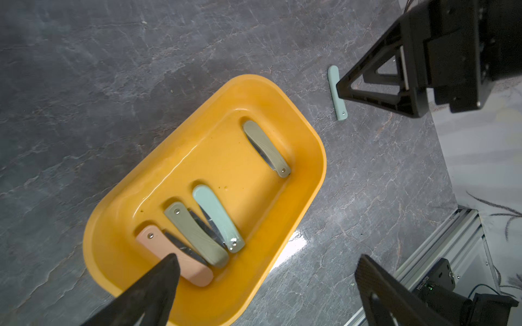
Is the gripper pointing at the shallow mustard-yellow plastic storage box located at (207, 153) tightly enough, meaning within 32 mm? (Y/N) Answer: N
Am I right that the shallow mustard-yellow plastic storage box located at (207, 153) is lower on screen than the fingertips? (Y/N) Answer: N.
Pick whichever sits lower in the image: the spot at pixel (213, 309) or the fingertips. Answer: The spot at pixel (213, 309) is lower in the image.
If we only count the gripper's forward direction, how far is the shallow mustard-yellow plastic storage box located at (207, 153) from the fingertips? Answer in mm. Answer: Estimated 161 mm.
